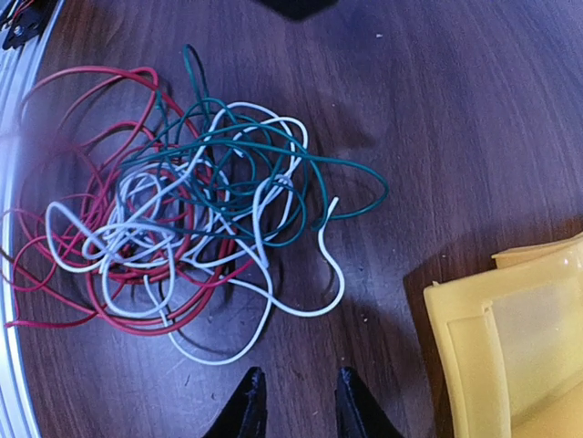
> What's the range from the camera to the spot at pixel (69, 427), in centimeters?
14.0 cm
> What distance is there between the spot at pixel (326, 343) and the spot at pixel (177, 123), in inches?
5.8 in
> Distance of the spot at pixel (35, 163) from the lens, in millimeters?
174 mm
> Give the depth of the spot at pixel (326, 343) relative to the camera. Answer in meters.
0.145 m
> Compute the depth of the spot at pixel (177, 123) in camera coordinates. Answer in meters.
0.168 m
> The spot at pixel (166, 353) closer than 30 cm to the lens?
yes
